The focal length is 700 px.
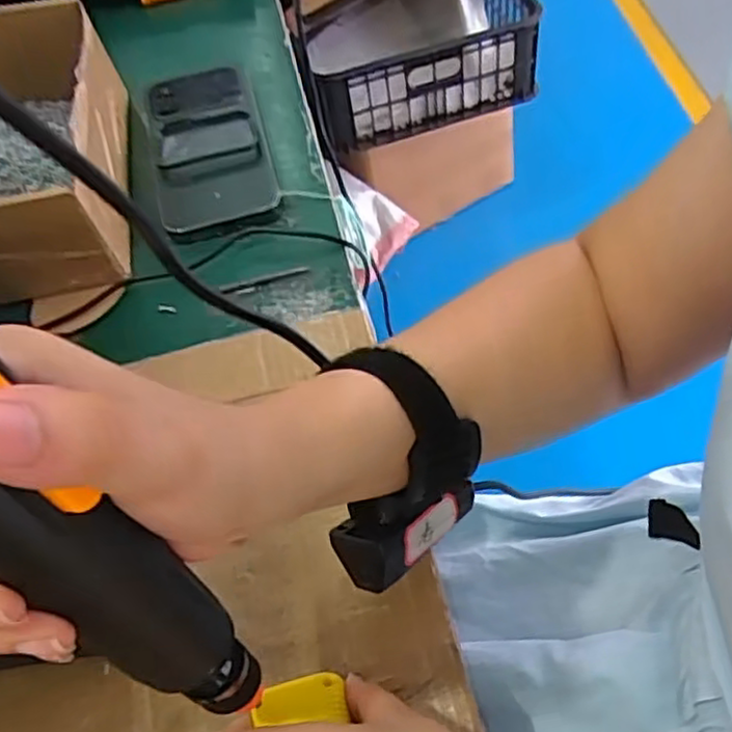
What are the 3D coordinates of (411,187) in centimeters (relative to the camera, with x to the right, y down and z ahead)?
(10.1, -29.9, 138.5)

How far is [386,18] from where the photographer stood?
1.42 metres

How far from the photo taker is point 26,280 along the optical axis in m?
0.50

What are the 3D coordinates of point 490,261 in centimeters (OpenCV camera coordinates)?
(29.3, -20.8, 162.6)

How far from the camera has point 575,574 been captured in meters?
0.40

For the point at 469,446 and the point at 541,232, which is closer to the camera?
the point at 469,446

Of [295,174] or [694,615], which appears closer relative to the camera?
[694,615]

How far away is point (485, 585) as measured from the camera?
1.369ft

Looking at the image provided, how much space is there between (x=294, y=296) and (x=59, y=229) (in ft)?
0.45

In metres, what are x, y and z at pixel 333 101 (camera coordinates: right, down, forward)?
(-0.030, -0.367, 1.181)

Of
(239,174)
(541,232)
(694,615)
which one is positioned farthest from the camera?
(541,232)

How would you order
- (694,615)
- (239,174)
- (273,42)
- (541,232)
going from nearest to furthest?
(694,615), (239,174), (273,42), (541,232)

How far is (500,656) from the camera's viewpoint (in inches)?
14.19

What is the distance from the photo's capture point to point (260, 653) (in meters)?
0.34

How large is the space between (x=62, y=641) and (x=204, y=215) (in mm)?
377

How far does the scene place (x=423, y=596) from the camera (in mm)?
339

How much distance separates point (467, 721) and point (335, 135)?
1077 mm

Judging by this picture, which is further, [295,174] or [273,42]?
[273,42]

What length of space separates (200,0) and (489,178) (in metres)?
0.90

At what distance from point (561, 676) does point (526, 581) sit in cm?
7.7

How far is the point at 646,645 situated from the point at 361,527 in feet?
0.55

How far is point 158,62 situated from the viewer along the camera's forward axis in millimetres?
660

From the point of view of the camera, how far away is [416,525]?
0.31 meters
